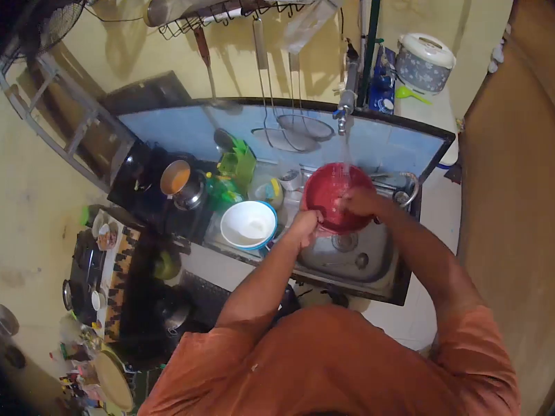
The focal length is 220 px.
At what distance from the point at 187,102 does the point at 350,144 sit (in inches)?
26.25

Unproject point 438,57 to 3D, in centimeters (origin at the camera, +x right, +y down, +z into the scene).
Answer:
(59.2, -57.5, 48.4)

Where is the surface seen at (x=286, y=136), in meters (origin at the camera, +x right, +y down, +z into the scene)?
(0.023, -0.202, 0.586)

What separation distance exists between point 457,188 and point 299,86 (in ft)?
4.961

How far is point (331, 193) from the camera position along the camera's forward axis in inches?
23.33

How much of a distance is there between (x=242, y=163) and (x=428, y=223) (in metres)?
1.239

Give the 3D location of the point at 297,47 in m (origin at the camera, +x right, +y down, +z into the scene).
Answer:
(0.030, -0.288, 0.305)

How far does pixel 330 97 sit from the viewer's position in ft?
1.887

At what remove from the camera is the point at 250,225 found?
723mm

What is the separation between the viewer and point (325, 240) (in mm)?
842

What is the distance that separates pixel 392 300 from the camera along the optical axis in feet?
1.901

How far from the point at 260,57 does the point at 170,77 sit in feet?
1.501

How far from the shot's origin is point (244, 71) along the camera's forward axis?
57.8 centimetres

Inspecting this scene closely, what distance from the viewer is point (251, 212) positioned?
2.387 ft

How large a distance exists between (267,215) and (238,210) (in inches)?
3.89

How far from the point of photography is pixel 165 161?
42.74 inches

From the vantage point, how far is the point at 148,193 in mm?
1106

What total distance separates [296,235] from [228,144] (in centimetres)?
51.2
